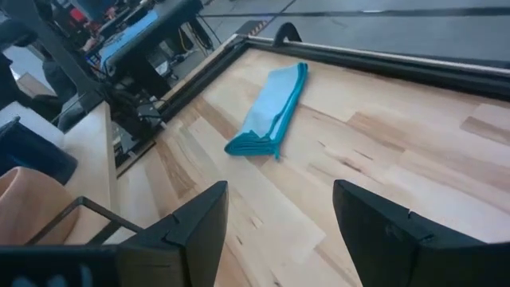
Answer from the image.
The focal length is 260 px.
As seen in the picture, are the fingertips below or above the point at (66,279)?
above
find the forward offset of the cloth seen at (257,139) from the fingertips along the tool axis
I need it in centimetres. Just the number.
28.1
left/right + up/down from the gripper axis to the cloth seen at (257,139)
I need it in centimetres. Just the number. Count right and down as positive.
(-0.8, 7.7)
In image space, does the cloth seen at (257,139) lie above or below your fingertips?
above
